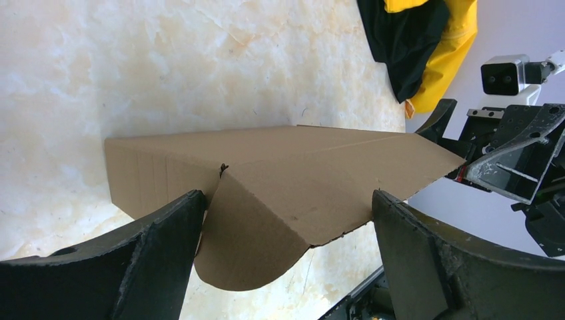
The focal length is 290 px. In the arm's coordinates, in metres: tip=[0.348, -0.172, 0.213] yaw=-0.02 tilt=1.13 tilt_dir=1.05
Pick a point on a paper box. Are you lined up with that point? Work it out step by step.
Paper box: pixel (287, 179)
Going straight down, the gripper lands at: (287, 197)
Gap right in the image ≈ -0.004 m
Gap up in the image ≈ 0.009 m
Image right, in the arm's axes = (cos(yaw), sin(yaw)) = (cos(-0.02), sin(-0.02)) = (1.000, -0.020)
Image up, in the arm's axes = (-sin(yaw), cos(yaw)) = (0.020, 1.000)
Move = gap right * image right + gap up * image up = -0.004 * (1.000, -0.020) + 0.009 * (0.020, 1.000) = (-0.004, 0.009) m
New position = tip + move = (0.348, -0.172) + (-0.004, 0.009) = (0.344, -0.163) m
Length of the move = sqrt((-0.004)^2 + 0.009^2) = 0.010 m
Lined up (within 0.02 m)? 0.010 < 0.02, so yes
